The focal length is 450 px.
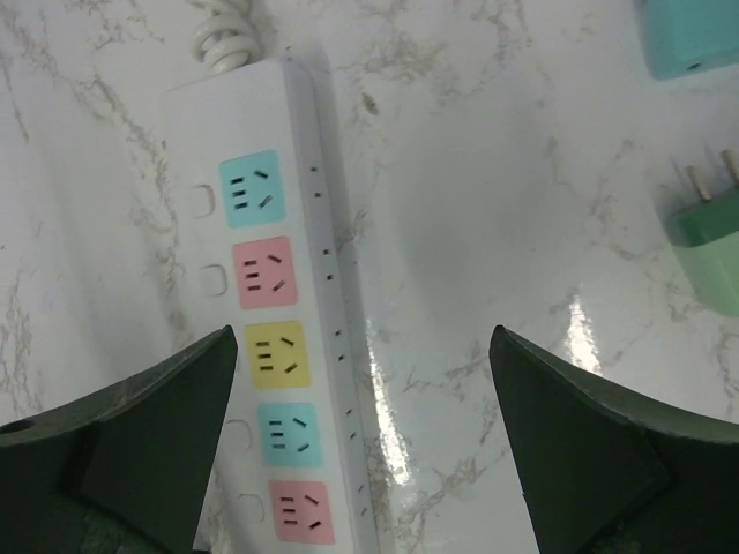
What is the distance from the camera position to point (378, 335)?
244 millimetres

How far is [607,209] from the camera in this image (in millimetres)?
203

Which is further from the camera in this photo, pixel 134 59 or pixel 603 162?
pixel 134 59

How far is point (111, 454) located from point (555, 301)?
19.2cm

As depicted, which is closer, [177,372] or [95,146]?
[177,372]

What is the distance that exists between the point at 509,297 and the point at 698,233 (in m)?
0.080

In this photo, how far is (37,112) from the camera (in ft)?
0.995

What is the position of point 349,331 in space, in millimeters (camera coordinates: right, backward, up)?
(-10, -249, -30)

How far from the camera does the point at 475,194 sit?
0.724 ft

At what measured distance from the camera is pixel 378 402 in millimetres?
247

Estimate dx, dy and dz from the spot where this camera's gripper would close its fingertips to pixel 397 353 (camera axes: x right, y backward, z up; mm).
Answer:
(18, -92, -20)

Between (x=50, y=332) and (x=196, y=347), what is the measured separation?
266 mm

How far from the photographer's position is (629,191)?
0.200 m

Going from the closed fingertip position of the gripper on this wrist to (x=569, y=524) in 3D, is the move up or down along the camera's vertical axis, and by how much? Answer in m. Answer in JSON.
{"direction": "down", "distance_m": 0.030}

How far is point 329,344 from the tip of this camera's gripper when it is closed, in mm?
75

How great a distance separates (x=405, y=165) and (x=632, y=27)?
0.114 metres

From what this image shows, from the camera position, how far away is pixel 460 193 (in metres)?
0.223

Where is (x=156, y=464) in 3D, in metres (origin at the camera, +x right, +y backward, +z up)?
(-0.045, -0.095, -0.039)

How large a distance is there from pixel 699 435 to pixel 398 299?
176 mm

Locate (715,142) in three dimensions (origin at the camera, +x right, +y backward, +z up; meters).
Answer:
(0.147, -0.188, 0.057)

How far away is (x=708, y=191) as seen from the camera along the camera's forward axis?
0.624 ft

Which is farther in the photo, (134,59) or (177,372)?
(134,59)

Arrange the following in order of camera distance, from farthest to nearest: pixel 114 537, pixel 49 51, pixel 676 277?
pixel 49 51, pixel 676 277, pixel 114 537

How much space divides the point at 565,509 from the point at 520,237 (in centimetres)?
14.3

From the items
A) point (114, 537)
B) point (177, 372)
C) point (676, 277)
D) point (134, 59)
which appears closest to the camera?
point (114, 537)

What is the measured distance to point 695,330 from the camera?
0.647 ft

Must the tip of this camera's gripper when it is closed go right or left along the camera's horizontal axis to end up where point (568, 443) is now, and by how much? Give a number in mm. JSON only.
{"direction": "right", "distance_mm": 43}
